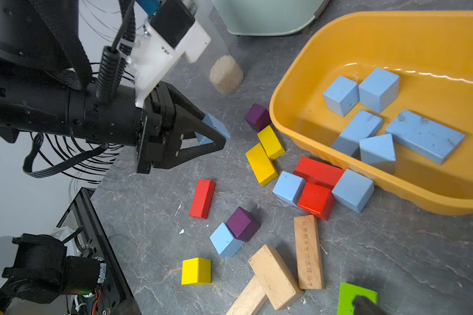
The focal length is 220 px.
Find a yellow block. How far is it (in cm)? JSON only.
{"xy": [262, 165], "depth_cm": 32.3}
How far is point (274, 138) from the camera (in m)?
0.330
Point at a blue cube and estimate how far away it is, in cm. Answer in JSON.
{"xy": [380, 86], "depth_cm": 25.0}
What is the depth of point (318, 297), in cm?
23.8
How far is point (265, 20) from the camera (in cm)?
39.0
